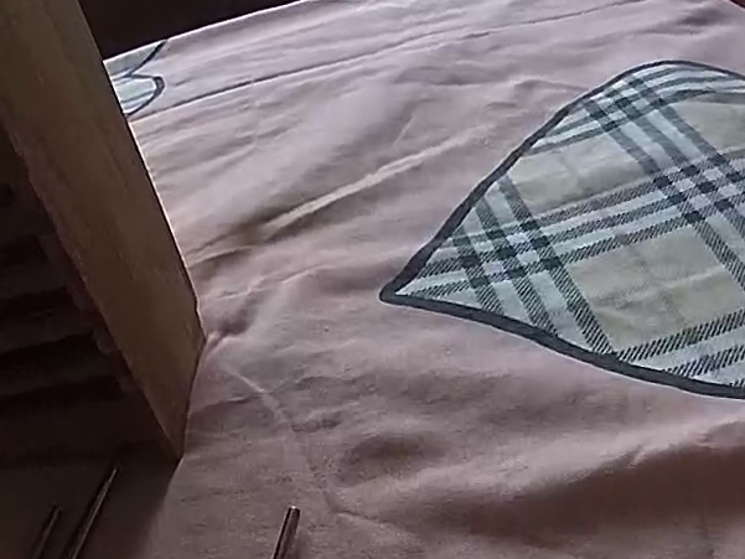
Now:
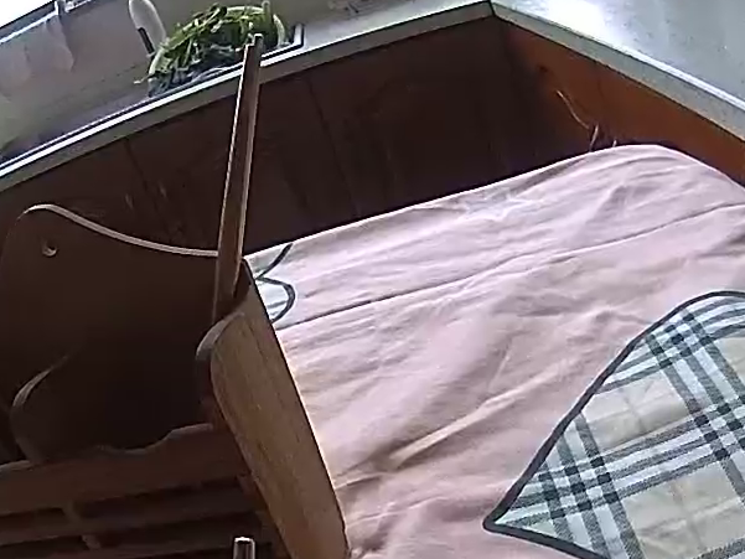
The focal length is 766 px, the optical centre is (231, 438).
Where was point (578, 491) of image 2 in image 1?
[506, 256]
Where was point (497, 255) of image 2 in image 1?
[400, 36]
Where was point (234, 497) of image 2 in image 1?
[10, 217]
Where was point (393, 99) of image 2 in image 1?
out of view
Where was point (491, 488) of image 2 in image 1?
[390, 255]
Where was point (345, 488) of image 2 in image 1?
[200, 262]
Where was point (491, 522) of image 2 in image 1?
[390, 292]
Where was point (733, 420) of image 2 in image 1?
[703, 183]
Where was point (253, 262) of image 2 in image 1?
[122, 61]
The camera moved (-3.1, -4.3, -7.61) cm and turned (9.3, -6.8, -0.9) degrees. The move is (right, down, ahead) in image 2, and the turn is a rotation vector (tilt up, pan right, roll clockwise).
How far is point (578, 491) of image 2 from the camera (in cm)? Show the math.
Match in image 1: (506, 256)
Lens distortion: too large to triangulate
Depth by eye ~ 30.3 cm
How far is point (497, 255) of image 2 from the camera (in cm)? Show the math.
Match in image 1: (400, 36)
Lens distortion: too large to triangulate
Depth by eye ~ 48.5 cm
